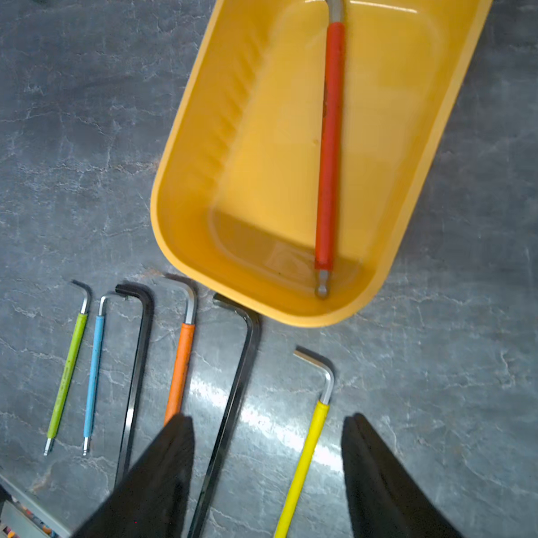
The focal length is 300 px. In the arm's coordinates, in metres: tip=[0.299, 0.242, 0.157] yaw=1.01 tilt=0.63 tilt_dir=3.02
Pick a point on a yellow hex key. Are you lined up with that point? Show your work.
Yellow hex key: at (317, 423)
Spot straight below the gripper: (319, 353)
Gap right in the image ≈ -0.001 m
Gap up in the image ≈ -0.047 m
Image right, in the arm's axes = (cos(yaw), sin(yaw)) = (cos(1.01), sin(1.01)) = (0.532, 0.847)
Image up, in the arm's axes = (-sin(yaw), cos(yaw)) = (-0.847, 0.532)
Move = gap right * image right + gap up * image up = -0.001 * (0.532, 0.847) + (-0.047) * (-0.847, 0.532) = (0.039, -0.026) m
New position = tip + move = (0.299, 0.242) + (0.039, -0.026) = (0.338, 0.216) m
Length of the move = sqrt(0.039^2 + (-0.026)^2) = 0.047 m
Lined up (within 0.02 m)? 0.047 >= 0.02, so no
